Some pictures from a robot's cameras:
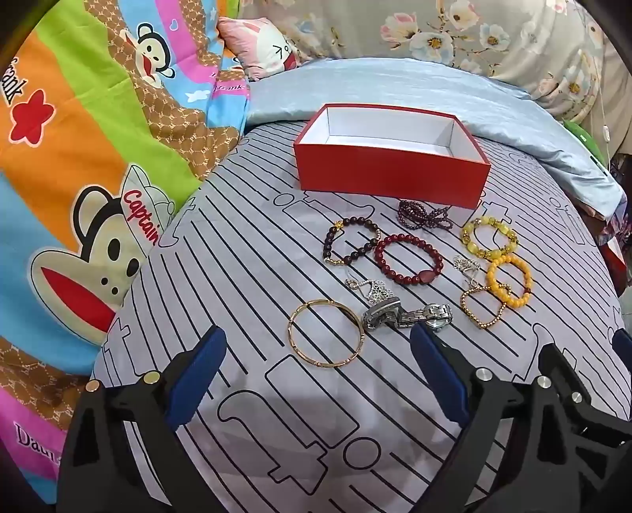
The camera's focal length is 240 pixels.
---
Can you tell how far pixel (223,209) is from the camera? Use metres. about 0.296 meters
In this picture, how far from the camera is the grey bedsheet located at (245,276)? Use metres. about 0.228 meters
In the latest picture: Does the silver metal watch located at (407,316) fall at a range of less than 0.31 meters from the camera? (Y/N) Y
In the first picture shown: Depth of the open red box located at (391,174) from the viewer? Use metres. about 0.257 meters
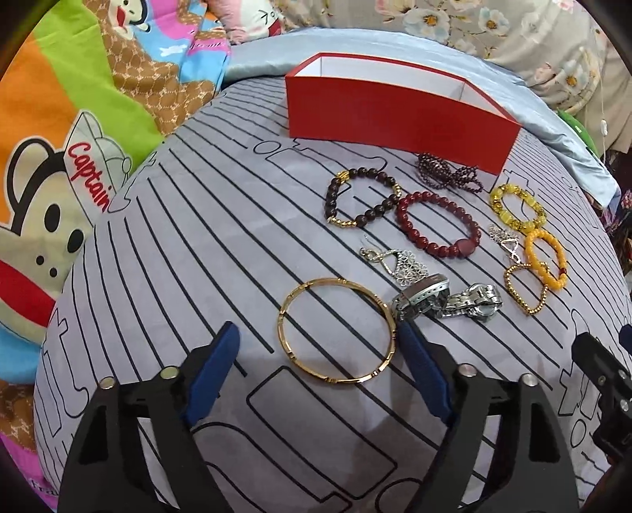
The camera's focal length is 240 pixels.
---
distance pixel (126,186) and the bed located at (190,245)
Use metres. about 0.141 meters
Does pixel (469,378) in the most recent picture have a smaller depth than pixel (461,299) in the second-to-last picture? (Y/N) Y
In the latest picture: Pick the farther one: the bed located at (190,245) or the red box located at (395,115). the red box
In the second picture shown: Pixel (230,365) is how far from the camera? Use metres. about 0.098 meters
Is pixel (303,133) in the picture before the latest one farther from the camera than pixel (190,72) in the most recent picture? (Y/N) N
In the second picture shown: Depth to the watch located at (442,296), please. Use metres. about 0.117 meters
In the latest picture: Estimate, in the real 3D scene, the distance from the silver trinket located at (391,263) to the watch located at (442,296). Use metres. about 0.038 meters
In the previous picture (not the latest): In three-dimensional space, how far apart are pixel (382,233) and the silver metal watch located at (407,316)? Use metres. about 0.096 meters
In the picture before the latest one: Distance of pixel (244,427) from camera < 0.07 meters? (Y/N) N
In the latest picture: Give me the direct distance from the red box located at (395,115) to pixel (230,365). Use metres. about 0.224 meters
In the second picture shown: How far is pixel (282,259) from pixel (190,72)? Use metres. about 0.456 meters
